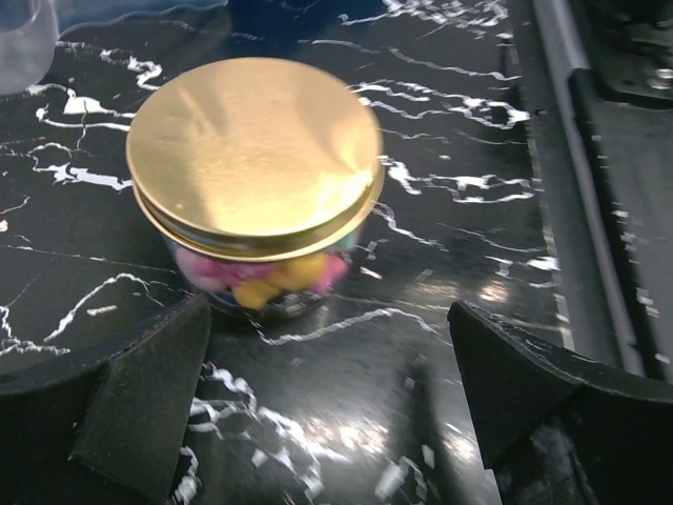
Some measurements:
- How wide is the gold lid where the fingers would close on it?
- 77 mm
